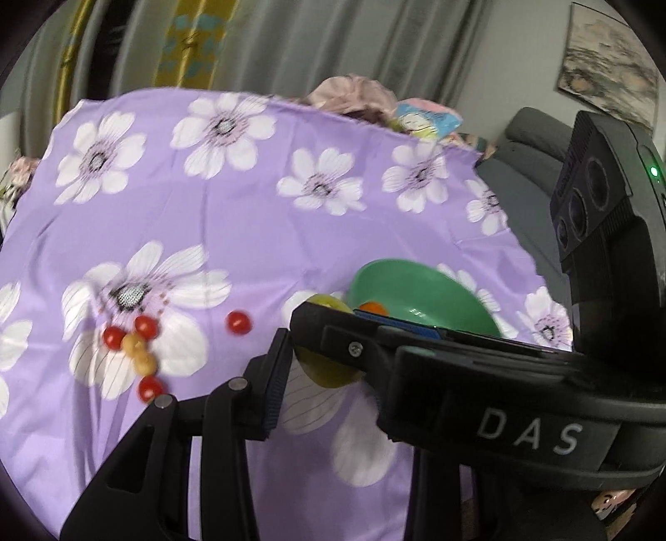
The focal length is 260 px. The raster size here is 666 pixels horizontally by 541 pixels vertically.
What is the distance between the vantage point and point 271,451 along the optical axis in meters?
0.172

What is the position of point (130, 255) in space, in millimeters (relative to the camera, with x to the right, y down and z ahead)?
(-290, -24, 280)

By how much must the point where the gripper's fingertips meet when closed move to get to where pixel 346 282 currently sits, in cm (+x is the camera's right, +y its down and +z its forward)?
(1.8, -2.0, 24.5)

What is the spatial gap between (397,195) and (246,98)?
505mm

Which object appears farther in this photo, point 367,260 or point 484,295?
point 484,295

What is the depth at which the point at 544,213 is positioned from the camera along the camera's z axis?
1.996 ft

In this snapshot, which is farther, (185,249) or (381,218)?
(381,218)

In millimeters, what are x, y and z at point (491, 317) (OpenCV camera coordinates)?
(205, 59, 284)

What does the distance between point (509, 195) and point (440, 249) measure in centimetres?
38.2

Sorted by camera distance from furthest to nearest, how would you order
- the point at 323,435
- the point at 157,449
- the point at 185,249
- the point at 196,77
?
the point at 196,77 > the point at 185,249 > the point at 323,435 > the point at 157,449

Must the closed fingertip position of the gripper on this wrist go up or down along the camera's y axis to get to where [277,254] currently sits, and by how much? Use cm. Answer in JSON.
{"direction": "up", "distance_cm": 6.2}

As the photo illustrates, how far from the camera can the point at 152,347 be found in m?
0.207

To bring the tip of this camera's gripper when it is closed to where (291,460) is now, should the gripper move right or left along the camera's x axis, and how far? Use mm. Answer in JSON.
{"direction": "left", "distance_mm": 35}

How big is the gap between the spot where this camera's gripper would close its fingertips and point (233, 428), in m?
0.081

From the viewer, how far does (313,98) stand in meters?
0.571

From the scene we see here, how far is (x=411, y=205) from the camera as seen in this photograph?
2.401 ft

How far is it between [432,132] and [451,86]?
0.875m

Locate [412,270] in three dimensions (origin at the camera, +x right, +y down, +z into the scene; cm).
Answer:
(10.7, -0.3, 33.9)

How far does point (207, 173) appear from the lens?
0.487 m

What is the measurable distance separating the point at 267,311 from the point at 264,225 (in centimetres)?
19.3

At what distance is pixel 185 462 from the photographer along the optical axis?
4.9 centimetres

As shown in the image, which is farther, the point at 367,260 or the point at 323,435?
the point at 367,260

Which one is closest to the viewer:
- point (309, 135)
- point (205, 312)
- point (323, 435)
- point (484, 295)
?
point (323, 435)

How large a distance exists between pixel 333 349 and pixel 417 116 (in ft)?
2.669

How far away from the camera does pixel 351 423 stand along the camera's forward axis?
0.200m

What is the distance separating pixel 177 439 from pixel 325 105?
0.706 meters

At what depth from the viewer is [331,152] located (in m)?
0.620
